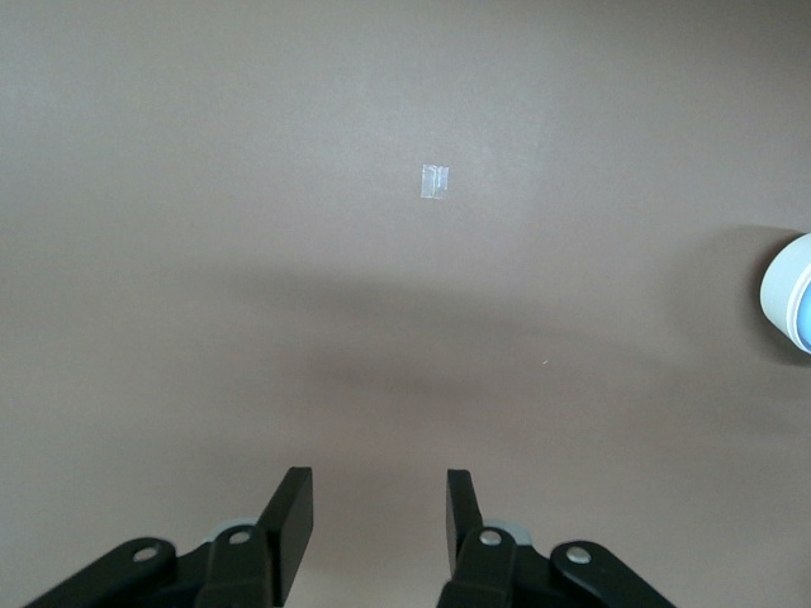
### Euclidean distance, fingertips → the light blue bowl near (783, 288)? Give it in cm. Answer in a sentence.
From the fingertips, the distance to the light blue bowl near (783, 288) comes to 44.1 centimetres.

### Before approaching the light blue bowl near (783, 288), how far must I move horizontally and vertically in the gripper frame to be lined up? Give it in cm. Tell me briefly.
Shift 34.1 centimetres to the right and 5.7 centimetres up.

